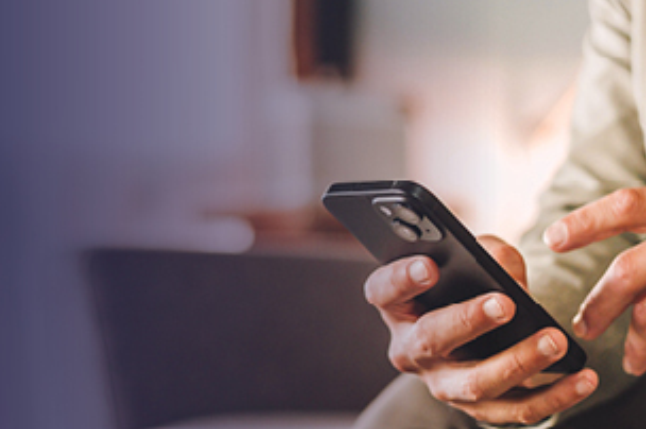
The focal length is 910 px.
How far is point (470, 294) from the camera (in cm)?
44.8
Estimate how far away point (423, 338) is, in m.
0.464
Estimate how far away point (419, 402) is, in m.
0.520
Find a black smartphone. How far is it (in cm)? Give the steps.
Location: (451, 253)
Opposite edges: (334, 183), (581, 368)
Apparent span = sqrt((581 - 334)^2 + (368 - 183)^2) = 309 px
Actual span: about 14.5 cm
Depth = focal length * actual span / apparent span = 910 * 14.5 / 309 = 42.7 cm
